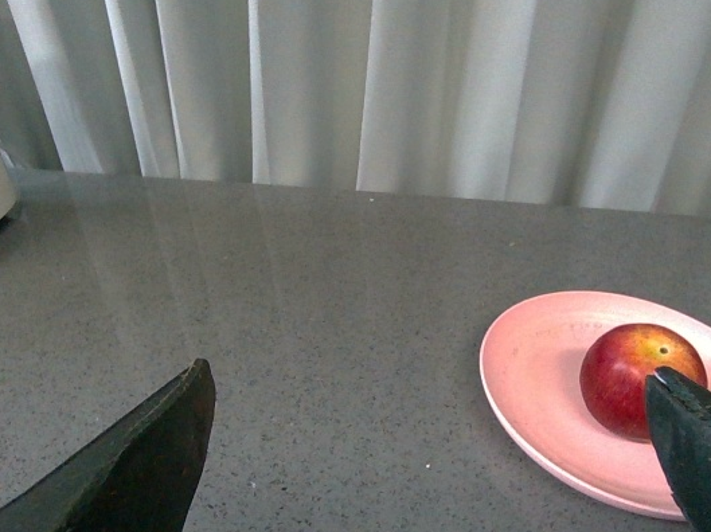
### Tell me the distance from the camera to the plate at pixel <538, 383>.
around 42.4 centimetres

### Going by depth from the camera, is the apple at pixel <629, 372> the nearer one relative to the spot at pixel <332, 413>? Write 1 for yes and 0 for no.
1

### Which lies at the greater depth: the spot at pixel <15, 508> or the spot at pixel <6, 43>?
the spot at pixel <6, 43>

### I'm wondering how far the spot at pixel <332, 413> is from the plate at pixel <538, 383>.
around 16.6 centimetres

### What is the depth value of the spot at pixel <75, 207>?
around 73.8 centimetres

